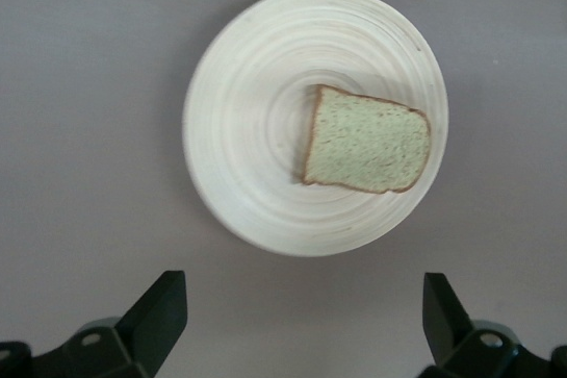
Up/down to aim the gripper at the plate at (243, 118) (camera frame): up
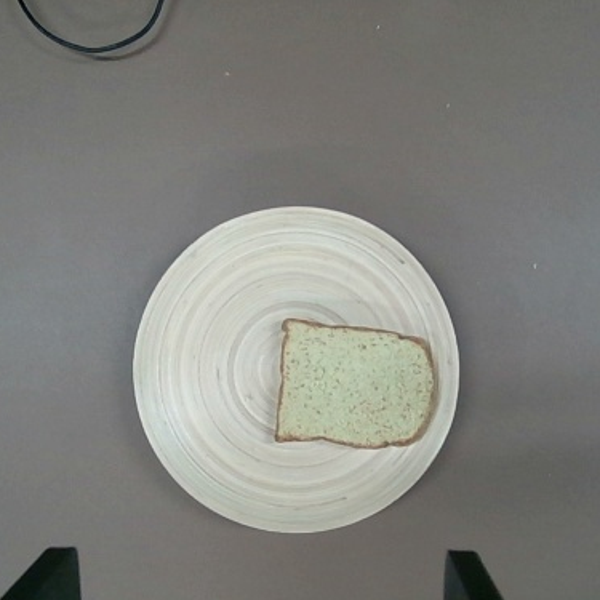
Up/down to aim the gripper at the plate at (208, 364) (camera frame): up
